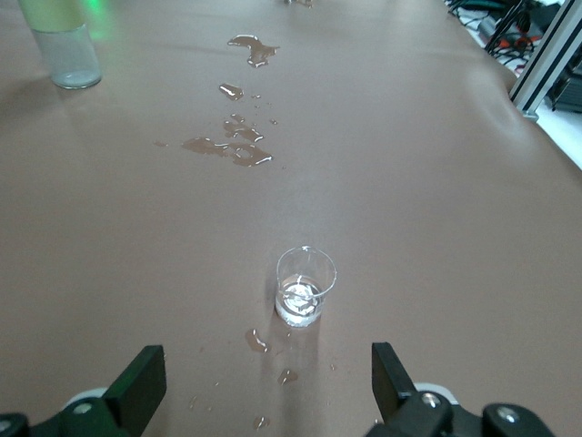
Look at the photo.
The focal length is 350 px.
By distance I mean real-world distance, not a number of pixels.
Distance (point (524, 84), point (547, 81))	34mm
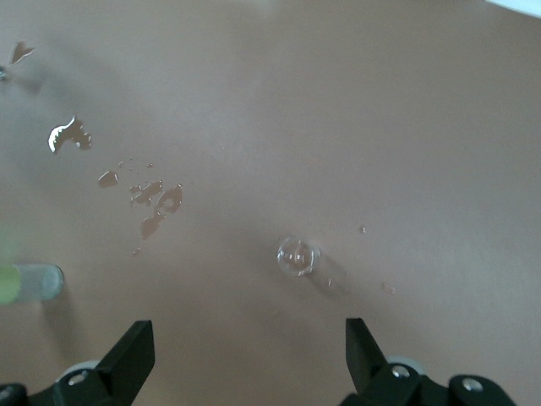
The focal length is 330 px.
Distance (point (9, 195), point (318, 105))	779mm
